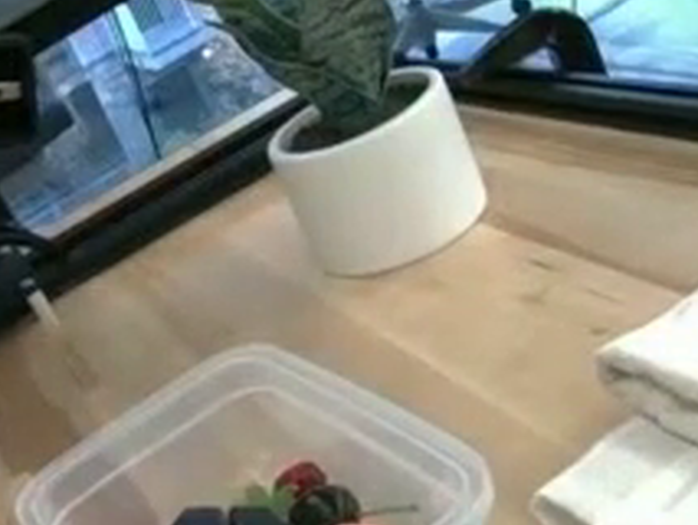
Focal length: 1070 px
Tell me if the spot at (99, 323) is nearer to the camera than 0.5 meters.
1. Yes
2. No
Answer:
2
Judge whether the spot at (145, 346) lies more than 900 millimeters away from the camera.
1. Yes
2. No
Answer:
2
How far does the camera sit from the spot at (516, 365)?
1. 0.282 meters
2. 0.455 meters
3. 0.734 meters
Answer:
2
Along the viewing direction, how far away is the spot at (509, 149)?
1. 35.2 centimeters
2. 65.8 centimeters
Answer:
2
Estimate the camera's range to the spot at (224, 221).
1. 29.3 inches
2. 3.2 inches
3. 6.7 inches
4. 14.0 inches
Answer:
1
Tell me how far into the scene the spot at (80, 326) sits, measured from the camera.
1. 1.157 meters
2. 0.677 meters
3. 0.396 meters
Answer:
2
